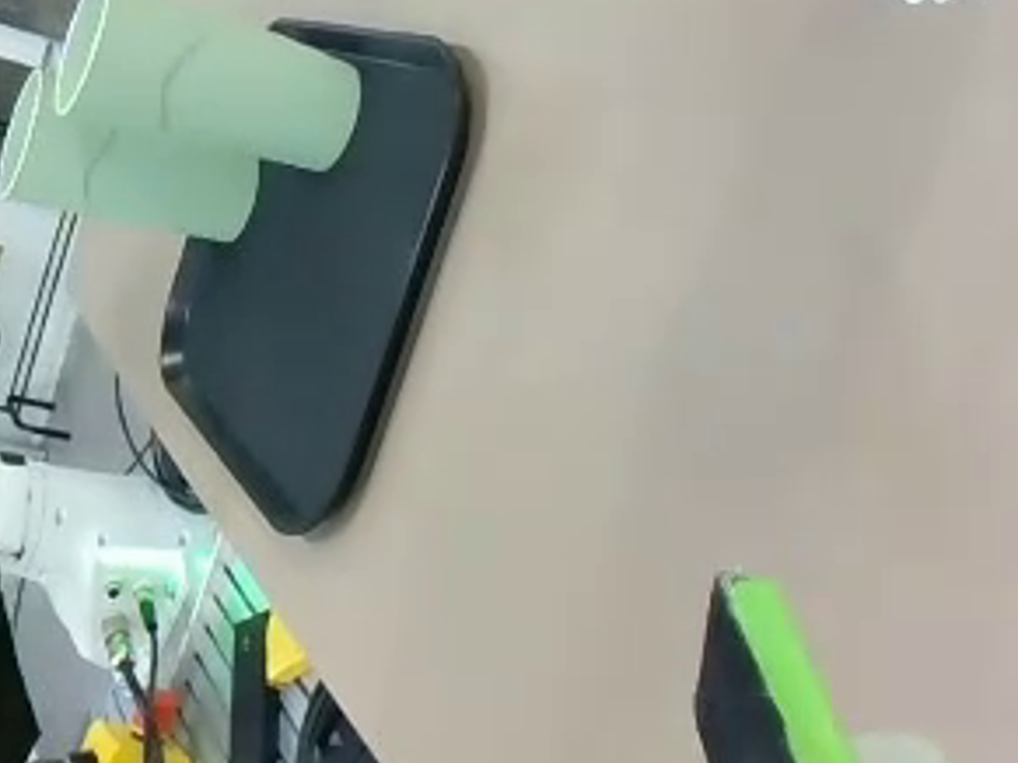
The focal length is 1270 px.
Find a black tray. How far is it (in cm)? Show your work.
Position in the image: (295, 316)
Edge pixels: (235, 478), (389, 31)
Size in pixels = sqrt((389 - 235)**2 + (478 - 31)**2) = 473 px
Actual size ~ 26.5 cm
Distance = focal length * actual size / size in pixels = 1270 * 26.5 / 473 = 71.2 cm
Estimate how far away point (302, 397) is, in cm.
68.0
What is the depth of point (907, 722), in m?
0.301
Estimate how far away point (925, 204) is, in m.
0.342
